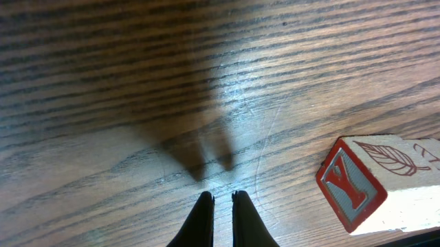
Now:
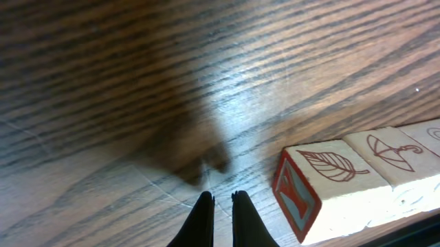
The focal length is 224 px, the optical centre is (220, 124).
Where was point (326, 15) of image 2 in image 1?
[426, 19]
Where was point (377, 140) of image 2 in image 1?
[424, 149]
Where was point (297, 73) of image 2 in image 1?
[376, 73]
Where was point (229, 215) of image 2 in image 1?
[261, 204]
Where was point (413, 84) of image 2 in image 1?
out of view
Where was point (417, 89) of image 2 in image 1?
out of view
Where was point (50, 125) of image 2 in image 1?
[136, 88]
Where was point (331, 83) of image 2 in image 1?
[401, 88]
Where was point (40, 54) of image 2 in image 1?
[156, 12]
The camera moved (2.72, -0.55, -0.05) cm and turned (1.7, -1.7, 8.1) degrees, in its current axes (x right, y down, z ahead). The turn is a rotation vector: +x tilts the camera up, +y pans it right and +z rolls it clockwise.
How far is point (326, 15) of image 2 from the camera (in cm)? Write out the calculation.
Same point in image 1: (426, 19)
Lens distortion: small
Without the rotation = (426, 19) rotated by (-1.7, 1.7, -8.1) degrees = (418, -4)
Shift in x = 418 − 326 = 92 px
Pixels from centre = 418 − 220 = 198 px
Depth = (focal length × move right − pixels from centre × move ahead) ÷ shift = (224 × 2.72 − 198 × (-0.05)) ÷ 92 = (609.28 − (-9.9)) ÷ 92 = 619.18 ÷ 92 = 6.7 cm
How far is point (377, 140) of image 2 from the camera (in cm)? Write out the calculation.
Same point in image 1: (424, 149)
Lens distortion: small
Without the rotation = (424, 149) rotated by (-1.7, 1.7, -8.1) degrees = (439, 126)
Shift in x = 439 − 377 = 62 px
Pixels from centre = 439 − 220 = 219 px
Depth = (focal length × move right − pixels from centre × move ahead) ÷ shift = (224 × 2.72 − 219 × (-0.05)) ÷ 62 = (609.28 − (-10.95)) ÷ 62 = 620.23 ÷ 62 = 10.0 cm
